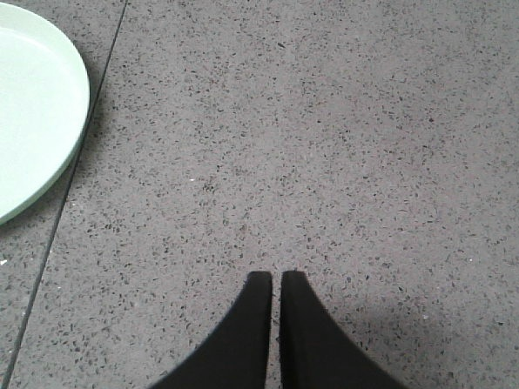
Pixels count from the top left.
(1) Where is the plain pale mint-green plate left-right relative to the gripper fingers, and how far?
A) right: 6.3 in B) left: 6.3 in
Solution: B
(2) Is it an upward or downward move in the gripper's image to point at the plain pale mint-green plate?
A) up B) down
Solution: A
